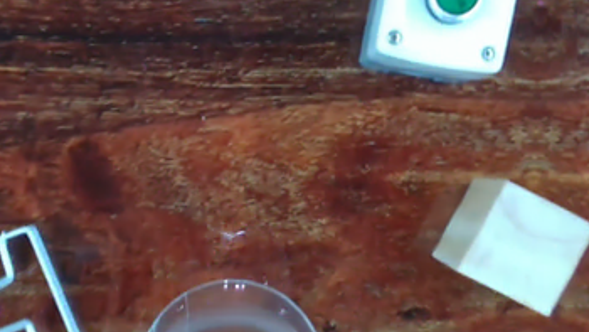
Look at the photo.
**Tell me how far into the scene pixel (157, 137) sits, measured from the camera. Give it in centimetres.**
50.2

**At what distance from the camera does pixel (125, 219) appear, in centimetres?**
50.2

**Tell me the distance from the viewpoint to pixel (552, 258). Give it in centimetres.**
45.6

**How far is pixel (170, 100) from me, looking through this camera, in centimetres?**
50.3

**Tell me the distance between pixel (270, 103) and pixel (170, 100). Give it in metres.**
0.066

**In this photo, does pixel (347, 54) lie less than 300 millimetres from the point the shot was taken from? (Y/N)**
N.

